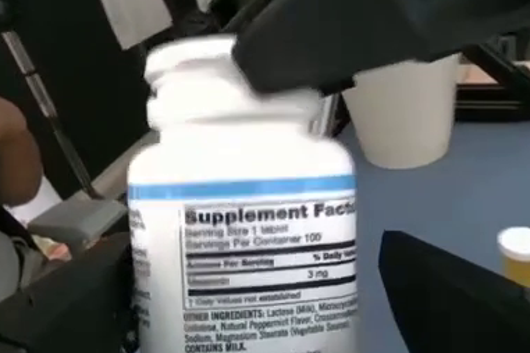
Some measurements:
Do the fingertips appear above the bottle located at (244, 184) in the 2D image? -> no
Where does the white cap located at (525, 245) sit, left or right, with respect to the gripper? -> right
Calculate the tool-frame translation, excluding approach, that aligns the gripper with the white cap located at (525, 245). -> 7.1 inches to the right, 3.3 inches down
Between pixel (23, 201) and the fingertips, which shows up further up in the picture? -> pixel (23, 201)
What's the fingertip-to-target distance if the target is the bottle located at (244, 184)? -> 1.1 inches
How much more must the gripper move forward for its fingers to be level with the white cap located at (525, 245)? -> 6.4 inches
